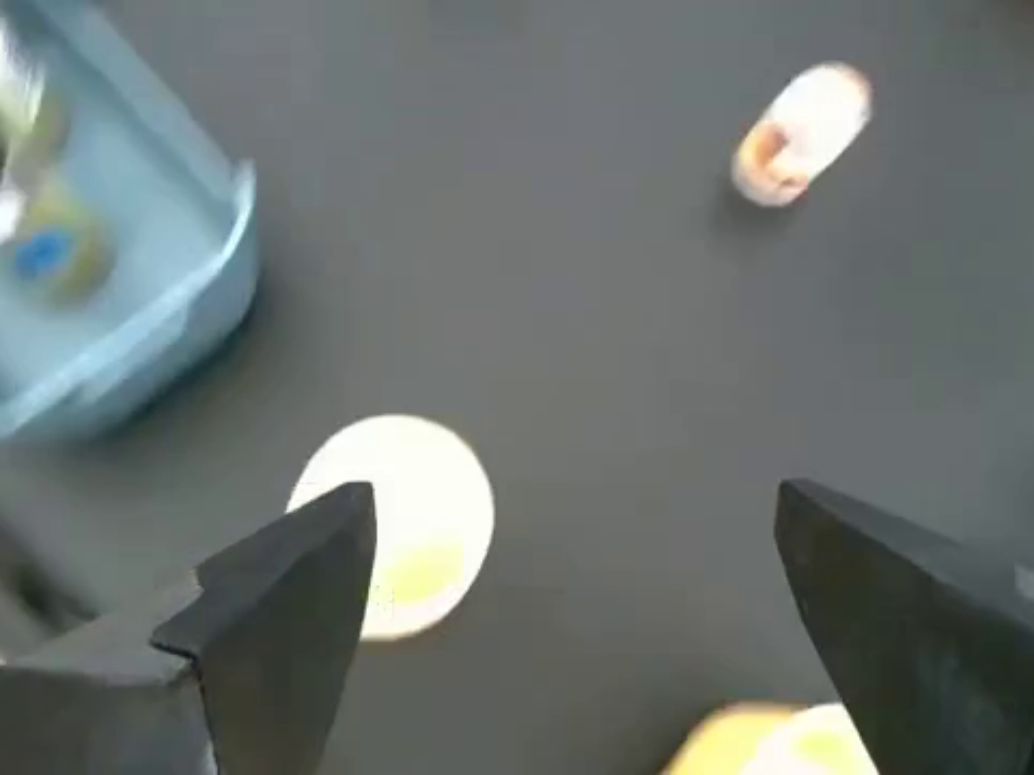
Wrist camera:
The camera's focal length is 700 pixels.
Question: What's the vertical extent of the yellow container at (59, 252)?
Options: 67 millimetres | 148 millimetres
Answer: 67 millimetres

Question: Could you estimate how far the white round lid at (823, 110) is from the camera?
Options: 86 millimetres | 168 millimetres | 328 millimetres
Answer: 328 millimetres

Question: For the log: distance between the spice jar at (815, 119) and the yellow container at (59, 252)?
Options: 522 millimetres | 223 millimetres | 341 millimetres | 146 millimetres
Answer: 341 millimetres

